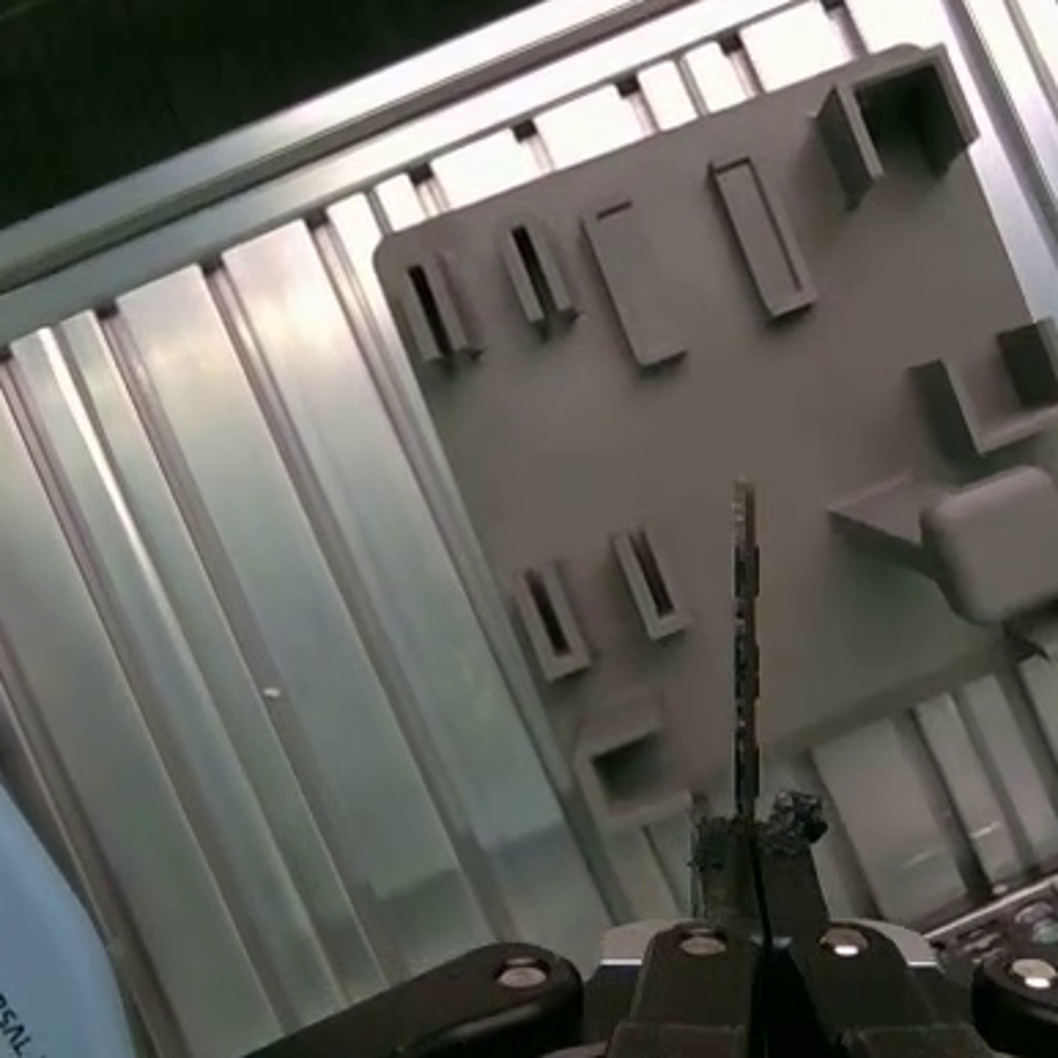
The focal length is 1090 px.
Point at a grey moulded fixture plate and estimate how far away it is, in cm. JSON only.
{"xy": [768, 294], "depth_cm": 36.7}
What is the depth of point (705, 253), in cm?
37.6
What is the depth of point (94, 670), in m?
0.372
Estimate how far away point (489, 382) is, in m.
0.374
